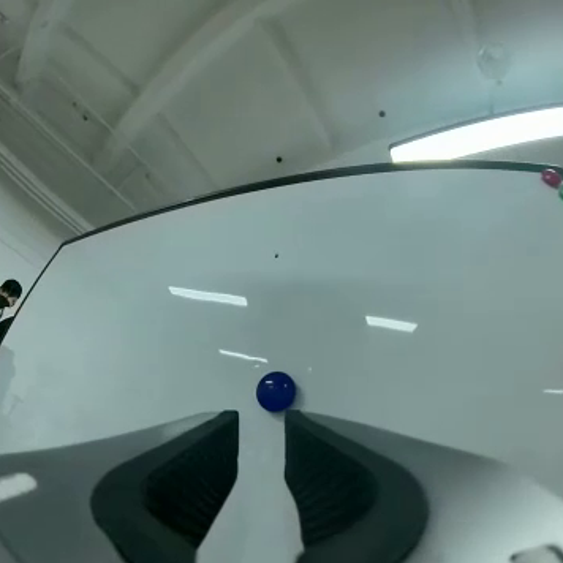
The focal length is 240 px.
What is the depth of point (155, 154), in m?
2.437
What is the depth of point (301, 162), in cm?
217.1
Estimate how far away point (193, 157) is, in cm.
240.4
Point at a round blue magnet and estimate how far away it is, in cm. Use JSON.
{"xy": [275, 394], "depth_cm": 16.3}
